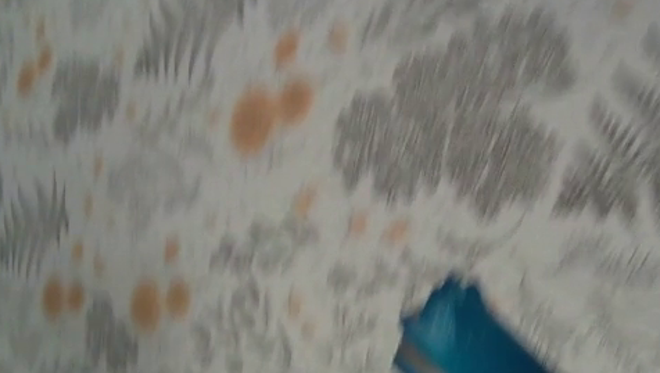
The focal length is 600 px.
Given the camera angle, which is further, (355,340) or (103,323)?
(103,323)

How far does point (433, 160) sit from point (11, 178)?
514 mm

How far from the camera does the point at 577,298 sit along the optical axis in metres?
0.25

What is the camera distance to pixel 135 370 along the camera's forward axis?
47.8 cm

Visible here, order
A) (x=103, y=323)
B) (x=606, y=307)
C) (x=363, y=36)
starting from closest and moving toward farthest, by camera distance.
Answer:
(x=606, y=307) → (x=363, y=36) → (x=103, y=323)

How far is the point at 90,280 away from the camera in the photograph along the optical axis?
53.6 centimetres

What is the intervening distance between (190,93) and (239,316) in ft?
0.57

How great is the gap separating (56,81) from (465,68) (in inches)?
18.09

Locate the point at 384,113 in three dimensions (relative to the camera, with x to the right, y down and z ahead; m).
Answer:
(0.033, -0.042, 0.342)

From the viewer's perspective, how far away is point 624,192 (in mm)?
246

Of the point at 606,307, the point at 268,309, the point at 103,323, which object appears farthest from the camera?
the point at 103,323

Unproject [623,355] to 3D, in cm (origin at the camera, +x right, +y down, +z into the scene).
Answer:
(12.6, 7.3, 23.8)

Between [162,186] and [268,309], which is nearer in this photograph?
[268,309]

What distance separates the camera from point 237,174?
0.42m

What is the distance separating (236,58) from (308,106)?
0.280ft

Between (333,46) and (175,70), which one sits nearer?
(333,46)

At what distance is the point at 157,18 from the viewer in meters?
0.51

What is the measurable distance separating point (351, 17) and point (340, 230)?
5.13 inches

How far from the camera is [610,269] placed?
9.67 inches

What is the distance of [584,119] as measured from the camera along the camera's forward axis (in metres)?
0.26

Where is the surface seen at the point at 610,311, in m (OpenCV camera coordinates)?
(0.122, 0.054, 0.244)

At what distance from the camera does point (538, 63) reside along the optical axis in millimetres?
281

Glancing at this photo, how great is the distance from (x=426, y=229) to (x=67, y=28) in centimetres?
46.5
